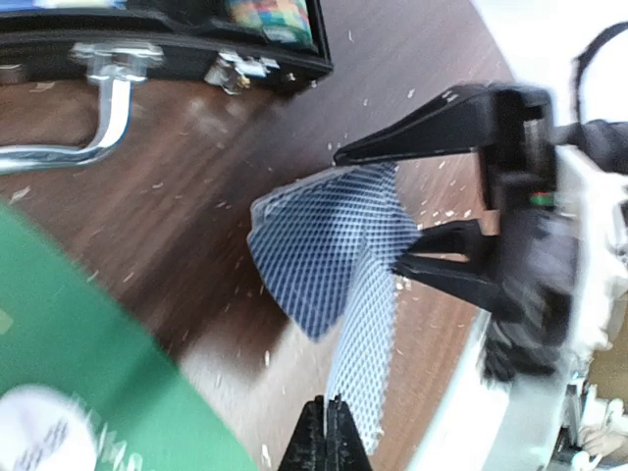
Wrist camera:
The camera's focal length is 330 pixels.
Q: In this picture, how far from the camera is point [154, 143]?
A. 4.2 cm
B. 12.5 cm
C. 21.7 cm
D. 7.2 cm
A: B. 12.5 cm
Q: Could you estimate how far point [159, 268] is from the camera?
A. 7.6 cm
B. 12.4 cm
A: B. 12.4 cm
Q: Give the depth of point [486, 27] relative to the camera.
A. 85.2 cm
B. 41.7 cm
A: B. 41.7 cm
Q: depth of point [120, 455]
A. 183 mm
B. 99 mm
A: B. 99 mm
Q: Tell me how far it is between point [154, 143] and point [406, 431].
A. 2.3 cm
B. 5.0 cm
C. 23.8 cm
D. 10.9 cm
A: C. 23.8 cm
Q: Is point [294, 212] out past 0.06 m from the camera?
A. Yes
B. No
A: A. Yes
